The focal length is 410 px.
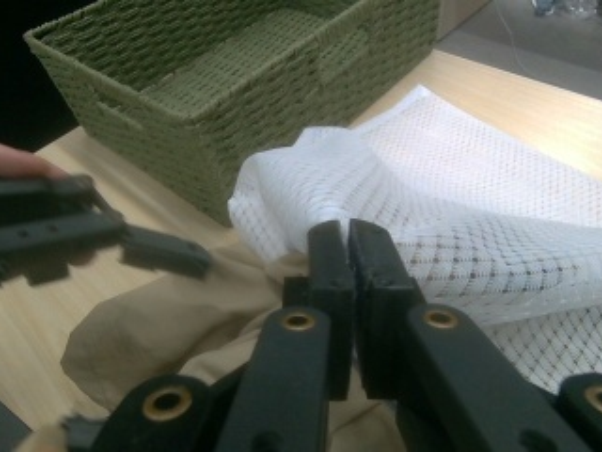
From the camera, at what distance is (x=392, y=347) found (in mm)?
76

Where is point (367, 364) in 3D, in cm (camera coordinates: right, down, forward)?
(1.3, 2.6, 7.8)

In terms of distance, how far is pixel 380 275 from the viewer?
0.257 feet

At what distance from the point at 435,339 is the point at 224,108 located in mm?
276

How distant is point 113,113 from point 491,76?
0.418 m

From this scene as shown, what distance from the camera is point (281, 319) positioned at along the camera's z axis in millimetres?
70

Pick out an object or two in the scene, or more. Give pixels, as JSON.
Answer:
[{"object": "mesh bag", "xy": [520, 208]}, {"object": "tan cloth", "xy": [162, 330]}]

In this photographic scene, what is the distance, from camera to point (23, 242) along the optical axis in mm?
157

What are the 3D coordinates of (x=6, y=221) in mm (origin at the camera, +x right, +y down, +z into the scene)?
(-118, -2, 164)

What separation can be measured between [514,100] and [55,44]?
49.3cm

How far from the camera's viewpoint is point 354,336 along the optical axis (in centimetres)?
8.6

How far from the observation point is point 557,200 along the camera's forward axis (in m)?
0.350

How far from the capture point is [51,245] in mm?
164

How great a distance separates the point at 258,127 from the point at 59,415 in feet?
0.853

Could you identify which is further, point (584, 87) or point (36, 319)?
point (584, 87)

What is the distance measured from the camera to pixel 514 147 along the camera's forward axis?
0.393 meters

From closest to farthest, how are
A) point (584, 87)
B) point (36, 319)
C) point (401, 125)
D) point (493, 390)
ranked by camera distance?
1. point (493, 390)
2. point (36, 319)
3. point (401, 125)
4. point (584, 87)

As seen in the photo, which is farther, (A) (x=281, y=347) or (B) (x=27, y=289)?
(B) (x=27, y=289)
